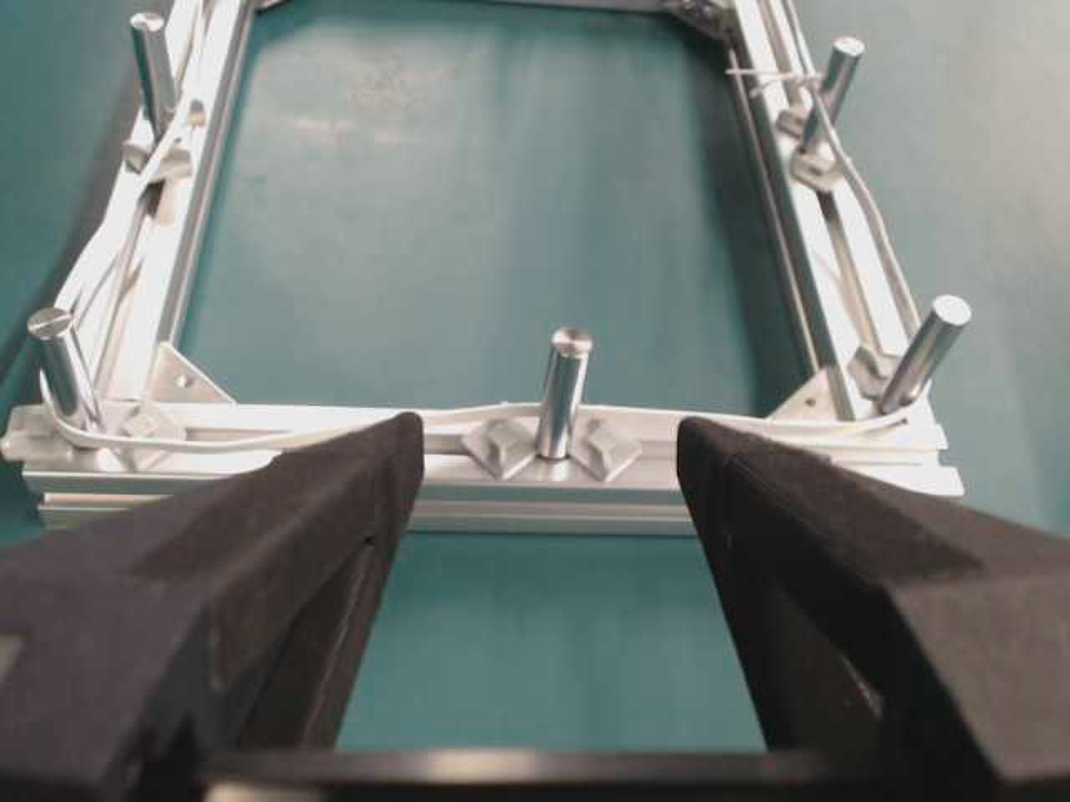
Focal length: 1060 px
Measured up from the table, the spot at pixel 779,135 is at 0.03 metres.
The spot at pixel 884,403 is 0.03 metres above the table.
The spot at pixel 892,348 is 0.03 metres above the table.
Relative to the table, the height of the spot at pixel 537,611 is 0.00 metres.
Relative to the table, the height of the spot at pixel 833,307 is 0.03 metres.
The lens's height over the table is 0.31 metres.
